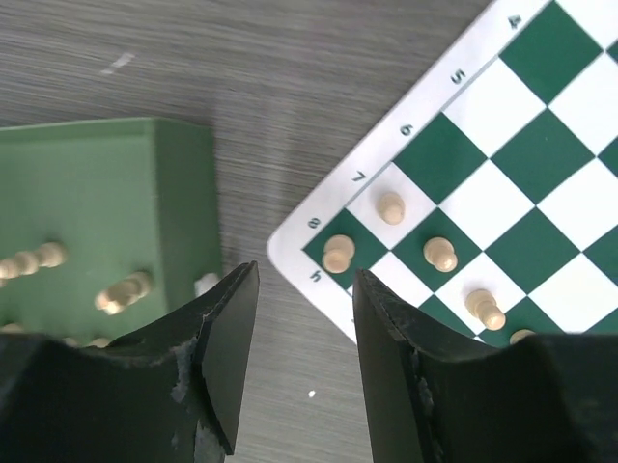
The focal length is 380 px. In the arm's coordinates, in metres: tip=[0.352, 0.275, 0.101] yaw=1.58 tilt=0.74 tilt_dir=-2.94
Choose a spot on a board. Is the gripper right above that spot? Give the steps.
Board: pixel (496, 149)
Going straight down, the gripper lands at: (325, 245)
Error right in the picture ~ 0.091 m
Error up in the picture ~ 0.054 m
Picture right, in the arm's axes = (cos(yaw), sin(yaw)) = (cos(1.58), sin(1.58)) = (-0.009, 1.000)
Picture up, in the arm's axes = (-sin(yaw), cos(yaw)) = (-1.000, -0.009)
Move = error right * picture right + error up * picture up = 0.091 * (-0.009, 1.000) + 0.054 * (-1.000, -0.009) = (-0.055, 0.091) m
Goal = tip + move = (0.352, 0.275) + (-0.055, 0.091) = (0.297, 0.366) m
Distance to move = sqrt((-0.055)**2 + 0.091**2) = 0.106 m
Lined up (within 0.02 m)? 0.106 >= 0.02, so no
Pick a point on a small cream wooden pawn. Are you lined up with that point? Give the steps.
Small cream wooden pawn: pixel (340, 248)
Going straight down, the gripper lands at: (325, 245)
Error right in the picture ~ 0.009 m
Error up in the picture ~ 0.000 m
Picture right, in the arm's axes = (cos(yaw), sin(yaw)) = (cos(1.58), sin(1.58)) = (-0.009, 1.000)
Picture up, in the arm's axes = (-sin(yaw), cos(yaw)) = (-1.000, -0.009)
Move = error right * picture right + error up * picture up = 0.009 * (-0.009, 1.000) + 0.000 * (-1.000, -0.009) = (0.000, 0.009) m
Goal = tip + move = (0.352, 0.275) + (0.000, 0.009) = (0.352, 0.284) m
Distance to move = sqrt(0.000**2 + 0.009**2) = 0.009 m
Lined up (within 0.02 m)? 0.009 < 0.02, so yes
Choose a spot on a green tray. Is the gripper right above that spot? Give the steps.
Green tray: pixel (121, 190)
Going straight down, the gripper lands at: (325, 245)
Error right in the picture ~ -0.131 m
Error up in the picture ~ 0.029 m
Picture right, in the arm's axes = (cos(yaw), sin(yaw)) = (cos(1.58), sin(1.58)) = (-0.009, 1.000)
Picture up, in the arm's axes = (-sin(yaw), cos(yaw)) = (-1.000, -0.009)
Move = error right * picture right + error up * picture up = -0.131 * (-0.009, 1.000) + 0.029 * (-1.000, -0.009) = (-0.028, -0.131) m
Goal = tip + move = (0.352, 0.275) + (-0.028, -0.131) = (0.324, 0.144) m
Distance to move = sqrt((-0.028)**2 + (-0.131)**2) = 0.134 m
Lined up (within 0.02 m)? 0.134 >= 0.02, so no
